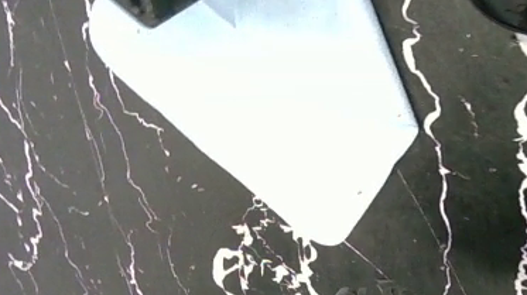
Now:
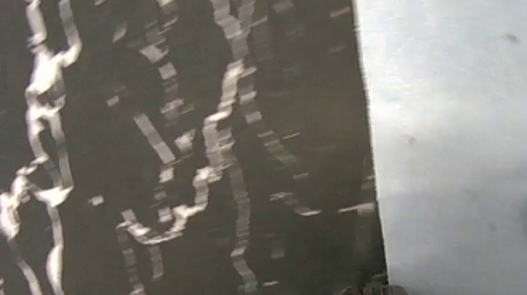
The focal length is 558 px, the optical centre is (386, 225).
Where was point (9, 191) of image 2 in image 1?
out of view
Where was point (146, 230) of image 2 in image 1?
[22, 262]
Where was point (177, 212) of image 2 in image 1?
[32, 242]
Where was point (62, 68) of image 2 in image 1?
out of view
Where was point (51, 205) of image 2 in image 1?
out of view
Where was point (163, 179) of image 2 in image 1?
[19, 225]
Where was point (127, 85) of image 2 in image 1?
out of view
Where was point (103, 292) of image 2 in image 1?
out of view
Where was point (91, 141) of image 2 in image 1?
out of view
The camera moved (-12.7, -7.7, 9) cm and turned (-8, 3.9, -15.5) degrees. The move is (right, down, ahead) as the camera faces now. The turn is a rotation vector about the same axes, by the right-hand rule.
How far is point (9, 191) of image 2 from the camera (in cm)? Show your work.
Same point in image 1: out of view, so can't triangulate
Estimated depth ≈ 21.5 cm
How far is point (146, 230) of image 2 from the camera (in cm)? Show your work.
Same point in image 1: (22, 262)
Lens distortion: too large to triangulate
Estimated depth ≈ 18.8 cm
